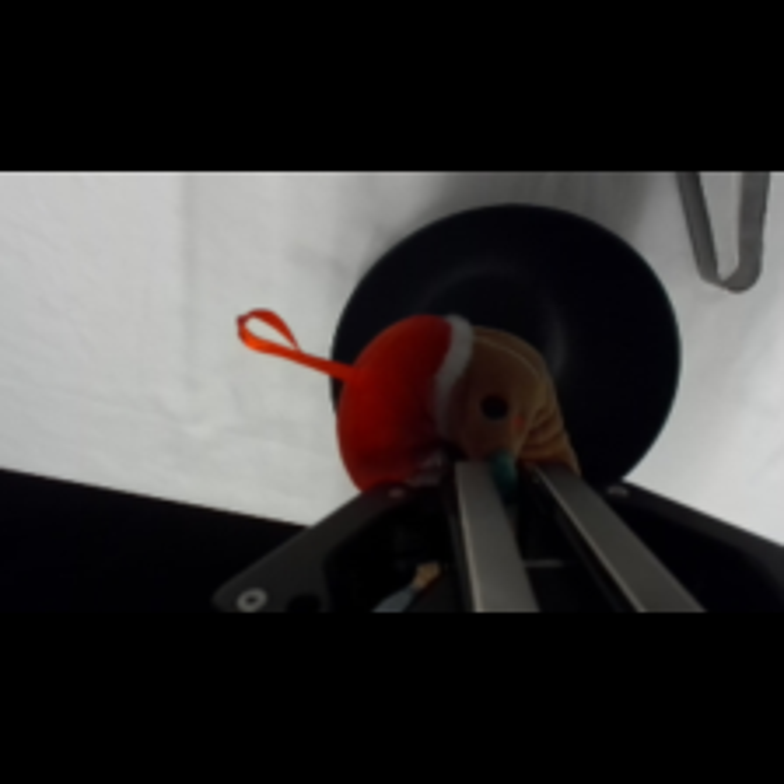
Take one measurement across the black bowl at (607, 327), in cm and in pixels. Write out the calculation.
True size ≈ 15.5 cm
Edges: (390, 256), (675, 391)
Size in pixels = √((675 − 390)² + (391 − 256)²) = 315 px
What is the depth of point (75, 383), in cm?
31.6
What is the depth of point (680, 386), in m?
0.269
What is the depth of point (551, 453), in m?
0.128
